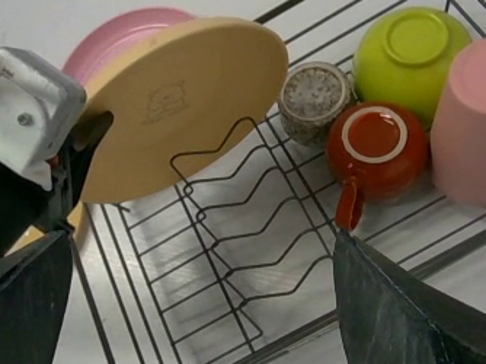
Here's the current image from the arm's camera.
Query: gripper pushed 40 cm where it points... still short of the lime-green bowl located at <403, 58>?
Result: No
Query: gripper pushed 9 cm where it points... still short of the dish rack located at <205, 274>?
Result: Yes
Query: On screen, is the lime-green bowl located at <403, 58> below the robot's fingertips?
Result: No
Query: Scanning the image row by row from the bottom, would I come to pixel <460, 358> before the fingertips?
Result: Yes
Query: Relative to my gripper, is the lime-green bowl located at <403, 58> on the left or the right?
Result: Right
